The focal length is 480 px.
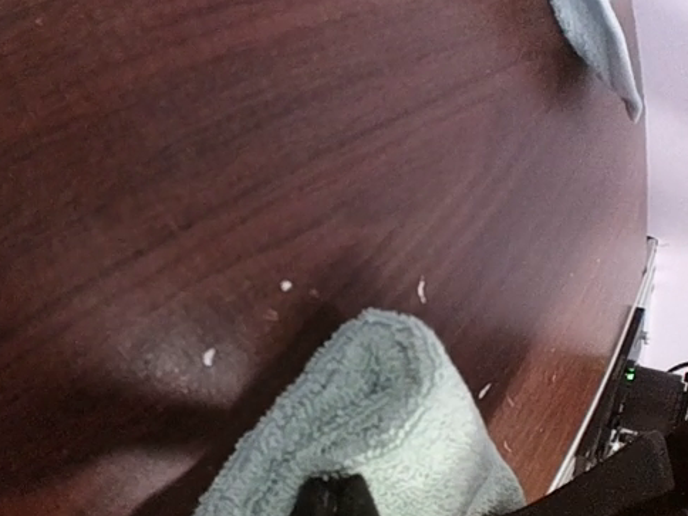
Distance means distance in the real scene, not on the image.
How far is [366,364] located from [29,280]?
6.9 centimetres

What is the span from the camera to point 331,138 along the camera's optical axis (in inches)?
3.93

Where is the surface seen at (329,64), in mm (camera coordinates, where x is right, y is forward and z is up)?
(-3, 96, 41)

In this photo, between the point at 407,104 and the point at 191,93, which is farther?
the point at 407,104

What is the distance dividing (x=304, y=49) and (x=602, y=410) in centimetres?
41.2

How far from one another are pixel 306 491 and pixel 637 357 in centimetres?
49.7

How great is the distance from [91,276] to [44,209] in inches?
0.51

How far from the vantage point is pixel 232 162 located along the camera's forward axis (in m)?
0.083

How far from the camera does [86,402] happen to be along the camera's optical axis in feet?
0.224

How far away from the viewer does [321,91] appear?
3.77 inches

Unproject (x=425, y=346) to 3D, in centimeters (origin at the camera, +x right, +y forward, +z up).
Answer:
(1.8, 10.1, -1.9)

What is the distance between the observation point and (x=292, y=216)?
0.311ft

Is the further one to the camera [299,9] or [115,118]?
[299,9]

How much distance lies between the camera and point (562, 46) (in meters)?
0.197

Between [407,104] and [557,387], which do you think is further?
[557,387]

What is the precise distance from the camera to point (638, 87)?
0.365 m

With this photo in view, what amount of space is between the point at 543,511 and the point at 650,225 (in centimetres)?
50.9

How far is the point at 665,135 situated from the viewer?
0.412 meters

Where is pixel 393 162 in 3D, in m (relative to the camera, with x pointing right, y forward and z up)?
(0.012, 0.115, 0.023)

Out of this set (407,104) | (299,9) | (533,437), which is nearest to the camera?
(299,9)

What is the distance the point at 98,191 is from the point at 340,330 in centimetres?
6.2

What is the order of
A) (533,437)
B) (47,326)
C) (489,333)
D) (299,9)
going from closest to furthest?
(47,326) < (299,9) < (489,333) < (533,437)

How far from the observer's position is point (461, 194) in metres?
0.141
